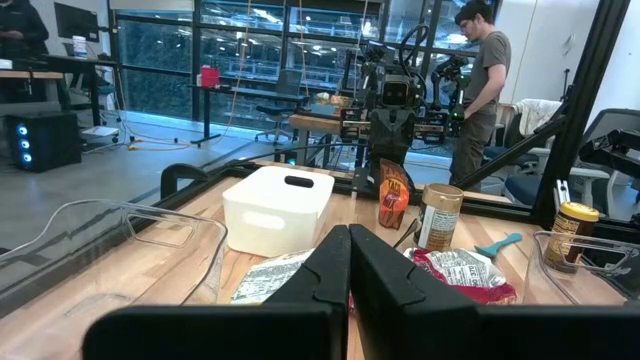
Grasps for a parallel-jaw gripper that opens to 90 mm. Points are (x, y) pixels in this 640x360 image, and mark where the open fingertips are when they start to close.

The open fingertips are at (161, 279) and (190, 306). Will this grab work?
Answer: No

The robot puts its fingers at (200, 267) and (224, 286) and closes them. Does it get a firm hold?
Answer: Yes

